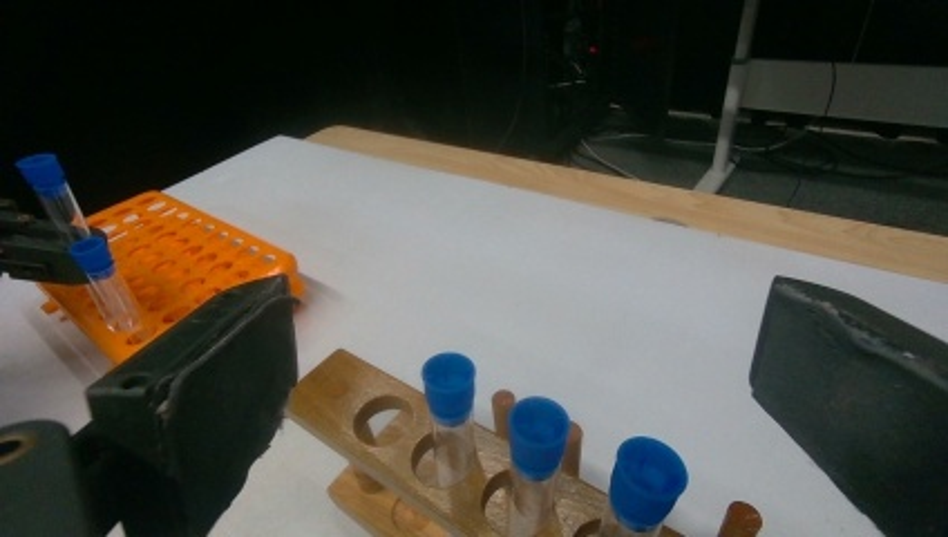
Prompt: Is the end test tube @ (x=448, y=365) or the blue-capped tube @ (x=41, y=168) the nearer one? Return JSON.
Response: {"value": "end test tube"}

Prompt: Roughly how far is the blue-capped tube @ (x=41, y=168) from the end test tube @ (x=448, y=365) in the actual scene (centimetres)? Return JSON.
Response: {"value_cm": 23.3}

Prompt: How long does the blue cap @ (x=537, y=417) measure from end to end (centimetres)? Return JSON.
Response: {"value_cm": 2.1}

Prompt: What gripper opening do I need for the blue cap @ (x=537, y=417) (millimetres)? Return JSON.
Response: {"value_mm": 14}

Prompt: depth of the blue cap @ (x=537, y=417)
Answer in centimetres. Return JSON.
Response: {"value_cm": 13.3}

